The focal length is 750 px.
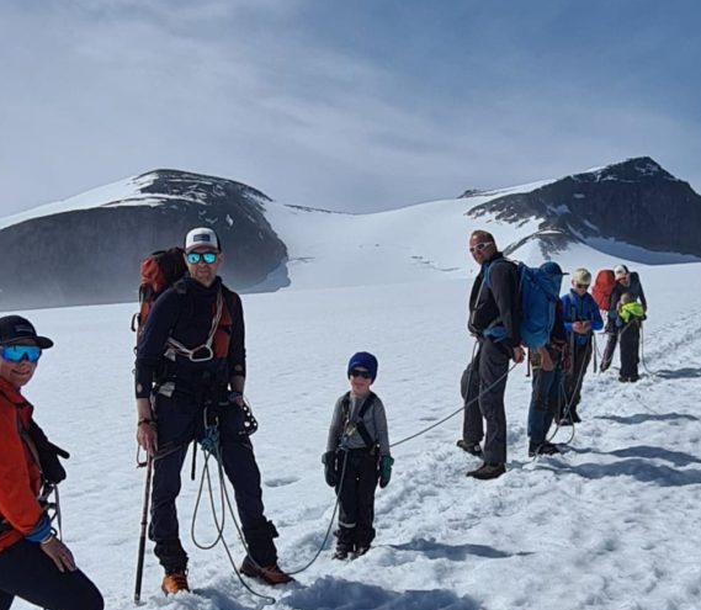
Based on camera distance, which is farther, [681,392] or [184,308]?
[681,392]

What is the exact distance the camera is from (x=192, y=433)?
533cm

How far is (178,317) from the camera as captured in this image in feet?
17.1

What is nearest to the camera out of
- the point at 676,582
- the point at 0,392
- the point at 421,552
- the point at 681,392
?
the point at 0,392

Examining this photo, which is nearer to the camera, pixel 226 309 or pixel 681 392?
pixel 226 309

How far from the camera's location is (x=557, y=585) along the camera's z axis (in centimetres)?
501

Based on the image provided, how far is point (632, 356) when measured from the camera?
13496 mm

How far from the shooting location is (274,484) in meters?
8.48

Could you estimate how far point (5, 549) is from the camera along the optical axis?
3.44 meters

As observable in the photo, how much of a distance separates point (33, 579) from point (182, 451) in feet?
5.90

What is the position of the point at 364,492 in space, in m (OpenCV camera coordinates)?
(0.12, 1.52, 6.02)

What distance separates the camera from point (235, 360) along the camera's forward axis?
18.1 ft

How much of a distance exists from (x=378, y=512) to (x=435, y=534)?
2.73 feet

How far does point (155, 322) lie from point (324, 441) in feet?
19.5

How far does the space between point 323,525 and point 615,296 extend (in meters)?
9.44

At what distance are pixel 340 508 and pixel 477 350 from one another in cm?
267

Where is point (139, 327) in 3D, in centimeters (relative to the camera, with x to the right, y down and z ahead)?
(-152, 17, 552)

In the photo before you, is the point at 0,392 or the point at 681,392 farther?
the point at 681,392

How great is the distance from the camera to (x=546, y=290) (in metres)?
7.54

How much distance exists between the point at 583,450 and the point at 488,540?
319cm

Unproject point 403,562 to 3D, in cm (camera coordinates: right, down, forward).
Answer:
(41, 197, 568)

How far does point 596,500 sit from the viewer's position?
22.4 ft

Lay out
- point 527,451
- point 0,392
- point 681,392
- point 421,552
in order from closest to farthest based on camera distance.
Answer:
point 0,392 < point 421,552 < point 527,451 < point 681,392
